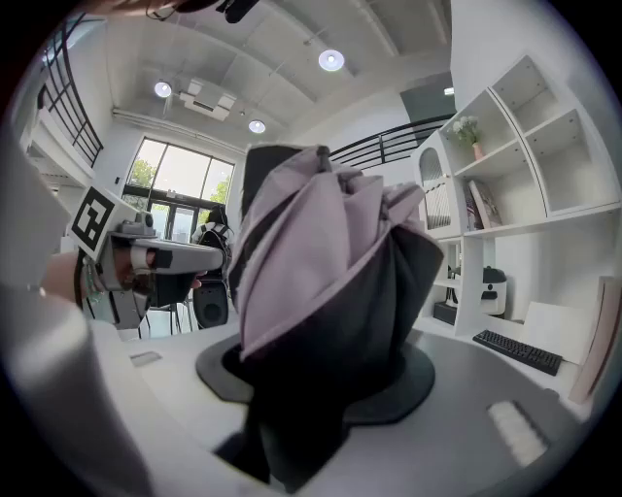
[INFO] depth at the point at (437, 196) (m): 0.68
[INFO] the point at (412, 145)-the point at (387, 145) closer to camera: point at (412, 145)
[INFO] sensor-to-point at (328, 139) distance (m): 3.43
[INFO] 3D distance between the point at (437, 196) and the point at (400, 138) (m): 2.55
